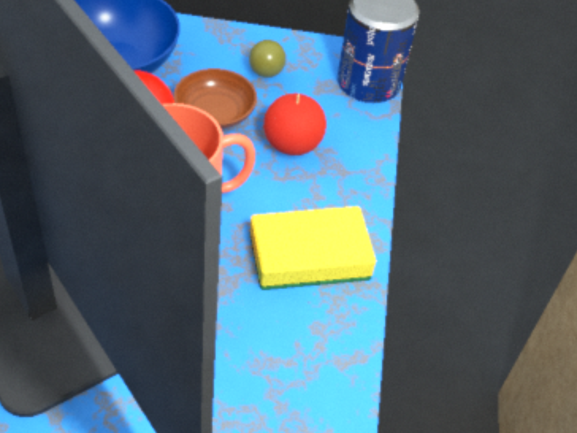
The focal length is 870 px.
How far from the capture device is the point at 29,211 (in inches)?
26.01

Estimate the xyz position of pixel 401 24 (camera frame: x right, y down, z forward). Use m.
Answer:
(0.116, -0.198, 0.911)

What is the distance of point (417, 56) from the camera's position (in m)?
2.273

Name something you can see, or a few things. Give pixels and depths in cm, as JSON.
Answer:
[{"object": "bowl", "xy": [217, 94], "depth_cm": 97.3}, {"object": "can", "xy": [376, 43], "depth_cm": 92.2}, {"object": "ball", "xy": [267, 57], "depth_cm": 97.2}, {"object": "sponge", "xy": [311, 248], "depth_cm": 81.1}]

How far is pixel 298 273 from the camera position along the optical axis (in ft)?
2.623

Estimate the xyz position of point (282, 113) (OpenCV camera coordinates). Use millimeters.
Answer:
(-7, -104, 886)

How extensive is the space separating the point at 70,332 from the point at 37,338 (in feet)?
0.094

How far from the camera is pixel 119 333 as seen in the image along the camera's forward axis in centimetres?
60.1

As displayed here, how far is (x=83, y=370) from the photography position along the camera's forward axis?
73.0 cm

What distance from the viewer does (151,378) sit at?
57.4 cm

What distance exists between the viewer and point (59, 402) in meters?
0.713

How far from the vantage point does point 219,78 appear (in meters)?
0.975

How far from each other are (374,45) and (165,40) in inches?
9.64
